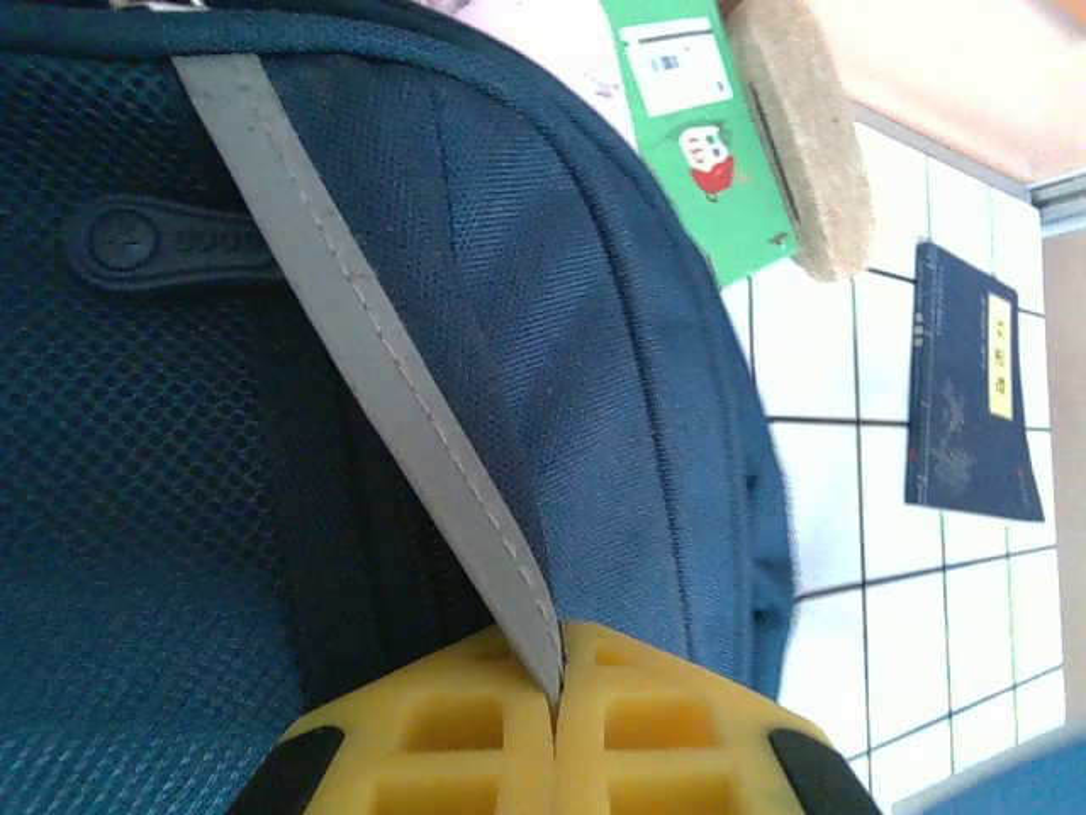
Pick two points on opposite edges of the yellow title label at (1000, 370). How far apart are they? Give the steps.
Real size: about 9.4 cm
Opposite edges: (1000, 297), (1000, 416)
Size in the image = 416 - 297 = 119 px
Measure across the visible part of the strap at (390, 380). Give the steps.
Real size: about 8.3 cm
Opposite edges: (211, 57), (559, 685)
Size in the image = sqrt((559 - 211)^2 + (685 - 57)^2) = 718 px
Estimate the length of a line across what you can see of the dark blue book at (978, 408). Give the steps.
Real size: about 18.1 cm
Opposite edges: (974, 511), (984, 273)
Size in the image = sqrt((984 - 974)^2 + (511 - 273)^2) = 238 px
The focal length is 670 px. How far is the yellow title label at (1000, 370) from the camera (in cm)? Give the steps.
Depth = focal length * real size / size in the image = 670 * 9.4 / 119 = 52.9 cm
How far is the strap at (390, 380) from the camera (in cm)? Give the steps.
Depth = focal length * real size / size in the image = 670 * 8.3 / 718 = 7.7 cm
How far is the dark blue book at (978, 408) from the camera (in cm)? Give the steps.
Depth = focal length * real size / size in the image = 670 * 18.1 / 238 = 51.0 cm
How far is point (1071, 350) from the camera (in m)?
0.62
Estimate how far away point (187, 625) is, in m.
0.08
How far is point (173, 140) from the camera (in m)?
0.08
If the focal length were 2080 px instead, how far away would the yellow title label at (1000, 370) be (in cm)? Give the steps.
Depth = focal length * real size / size in the image = 2080 * 9.4 / 119 = 164.3 cm
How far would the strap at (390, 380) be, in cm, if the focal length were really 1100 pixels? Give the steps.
Depth = focal length * real size / size in the image = 1100 * 8.3 / 718 = 12.7 cm
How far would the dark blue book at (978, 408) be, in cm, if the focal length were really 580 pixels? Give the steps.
Depth = focal length * real size / size in the image = 580 * 18.1 / 238 = 44.1 cm
